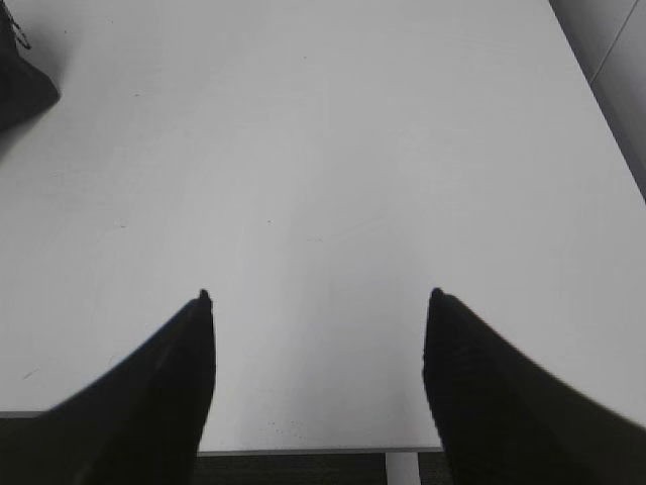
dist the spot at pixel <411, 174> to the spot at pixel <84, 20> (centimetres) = 39.3
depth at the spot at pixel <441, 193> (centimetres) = 41.6
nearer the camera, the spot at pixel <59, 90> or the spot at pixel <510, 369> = spot at pixel <510, 369>
